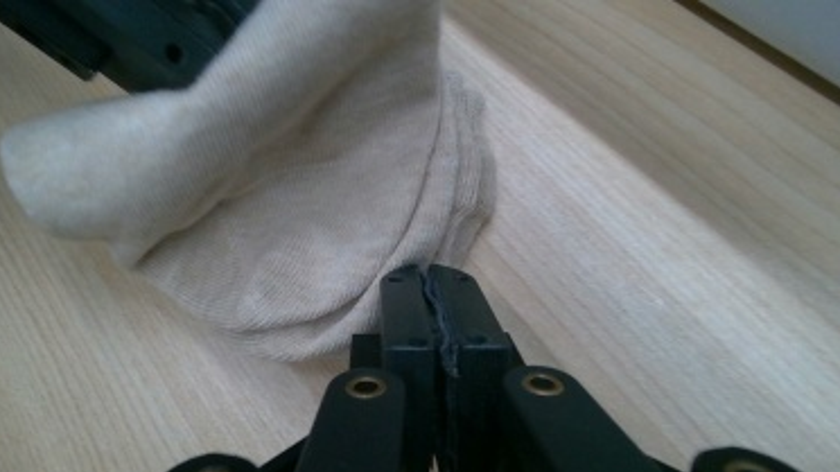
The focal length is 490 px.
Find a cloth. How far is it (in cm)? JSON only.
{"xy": [269, 184], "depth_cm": 10.1}
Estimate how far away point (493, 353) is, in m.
0.06
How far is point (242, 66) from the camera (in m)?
0.08
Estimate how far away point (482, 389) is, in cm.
6.5
